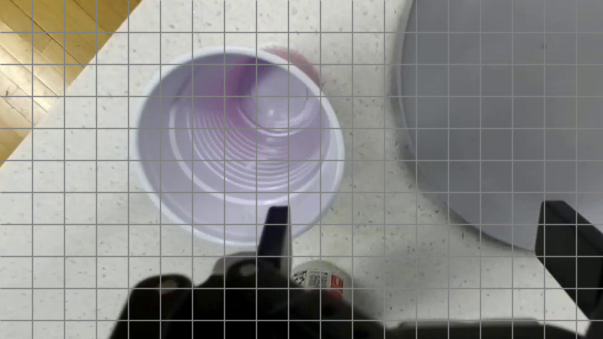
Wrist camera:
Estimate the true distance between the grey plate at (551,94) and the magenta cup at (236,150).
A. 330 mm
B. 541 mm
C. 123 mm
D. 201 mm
D
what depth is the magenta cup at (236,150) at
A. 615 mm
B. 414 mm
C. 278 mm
C
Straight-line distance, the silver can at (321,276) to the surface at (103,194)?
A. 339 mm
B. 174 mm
B
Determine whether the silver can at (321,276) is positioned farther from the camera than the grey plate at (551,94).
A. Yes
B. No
A
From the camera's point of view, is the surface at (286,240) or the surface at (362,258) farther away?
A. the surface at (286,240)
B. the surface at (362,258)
B
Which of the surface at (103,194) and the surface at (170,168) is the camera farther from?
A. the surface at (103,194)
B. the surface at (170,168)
A
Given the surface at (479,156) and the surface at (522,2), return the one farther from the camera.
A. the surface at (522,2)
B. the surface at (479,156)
B
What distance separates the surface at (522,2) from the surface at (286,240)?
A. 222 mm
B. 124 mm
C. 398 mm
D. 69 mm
A
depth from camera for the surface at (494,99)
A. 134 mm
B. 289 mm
B
